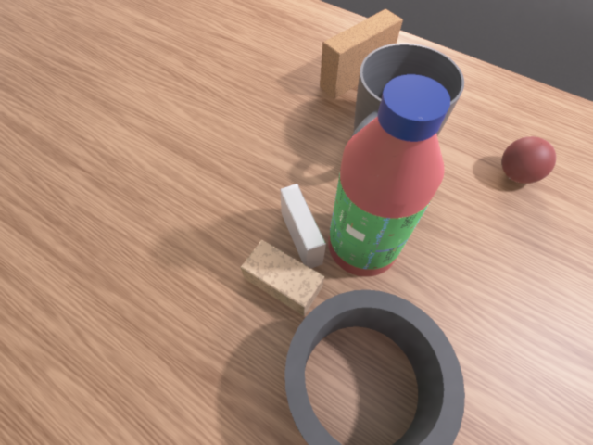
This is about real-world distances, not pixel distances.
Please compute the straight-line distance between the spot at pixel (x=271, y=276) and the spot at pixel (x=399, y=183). approx. 11.5 centimeters
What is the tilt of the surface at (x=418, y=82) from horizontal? approx. 0°
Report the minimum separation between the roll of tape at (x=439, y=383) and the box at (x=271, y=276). approx. 1.0 centimeters
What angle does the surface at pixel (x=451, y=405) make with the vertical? approx. 90°
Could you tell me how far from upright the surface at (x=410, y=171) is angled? approx. 27°
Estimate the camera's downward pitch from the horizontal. approx. 60°
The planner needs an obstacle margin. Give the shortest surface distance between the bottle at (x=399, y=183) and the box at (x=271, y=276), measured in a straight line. approx. 2.2 centimeters
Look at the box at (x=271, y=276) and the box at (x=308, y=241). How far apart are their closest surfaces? approx. 0.5 centimeters
